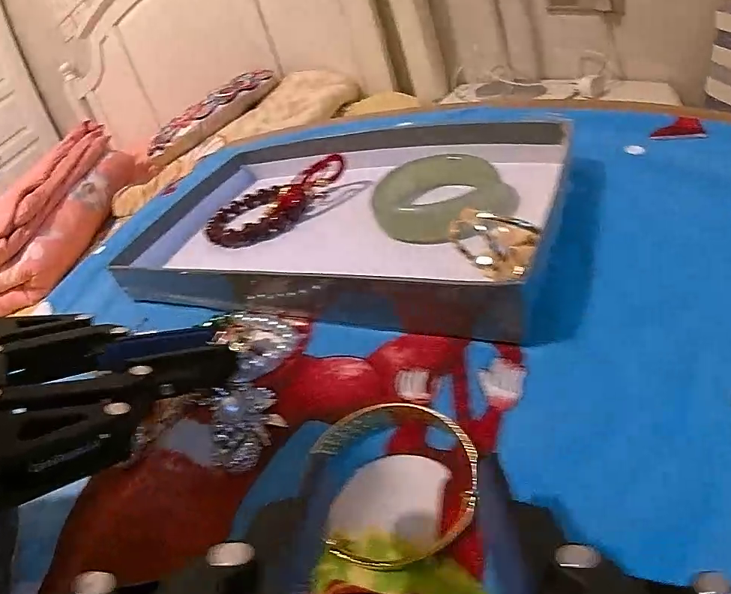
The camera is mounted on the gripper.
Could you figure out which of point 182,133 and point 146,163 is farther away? point 146,163
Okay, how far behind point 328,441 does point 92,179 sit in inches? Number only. 36.0
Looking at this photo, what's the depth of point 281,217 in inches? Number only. 12.2
